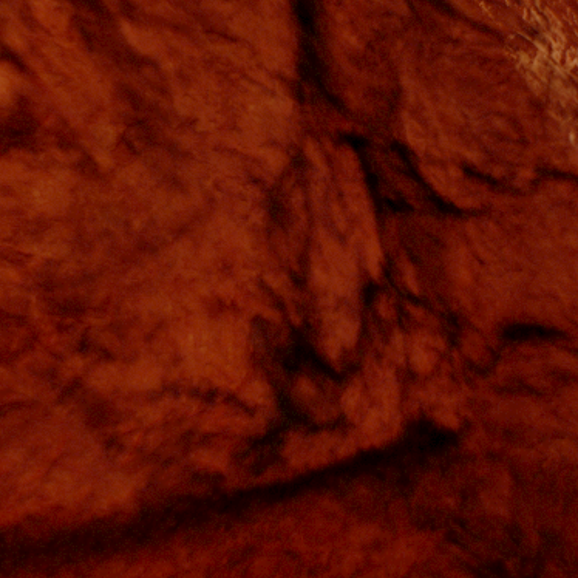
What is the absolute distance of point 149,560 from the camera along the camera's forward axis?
178cm

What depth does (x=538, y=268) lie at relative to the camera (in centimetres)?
291

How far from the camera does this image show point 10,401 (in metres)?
1.39

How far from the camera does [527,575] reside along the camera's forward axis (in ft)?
8.97

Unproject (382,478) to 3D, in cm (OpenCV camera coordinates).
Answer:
(40, 79, 228)

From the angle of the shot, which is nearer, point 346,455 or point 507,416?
point 346,455

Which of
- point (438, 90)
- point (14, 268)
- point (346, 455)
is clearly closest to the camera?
point (14, 268)

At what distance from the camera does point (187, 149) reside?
1.68 meters

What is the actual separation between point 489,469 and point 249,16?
2.54 m

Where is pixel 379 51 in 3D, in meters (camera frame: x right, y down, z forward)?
(0.48, -1.28, 2.47)

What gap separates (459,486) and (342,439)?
897 mm

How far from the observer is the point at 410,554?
2471 millimetres

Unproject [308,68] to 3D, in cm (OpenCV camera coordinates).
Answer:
(9, -102, 214)

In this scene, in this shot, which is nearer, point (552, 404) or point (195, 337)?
point (195, 337)

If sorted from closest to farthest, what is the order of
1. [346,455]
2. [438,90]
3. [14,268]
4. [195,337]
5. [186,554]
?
[14,268] → [195,337] → [186,554] → [346,455] → [438,90]

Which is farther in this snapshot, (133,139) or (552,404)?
(552,404)

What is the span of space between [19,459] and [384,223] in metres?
1.74

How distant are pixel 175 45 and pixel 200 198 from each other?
562 millimetres

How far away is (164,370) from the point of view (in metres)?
1.60

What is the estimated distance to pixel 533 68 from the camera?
2810 mm

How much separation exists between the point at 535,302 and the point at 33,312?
8.54 ft

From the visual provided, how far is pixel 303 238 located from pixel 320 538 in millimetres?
1200

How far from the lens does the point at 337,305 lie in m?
2.12
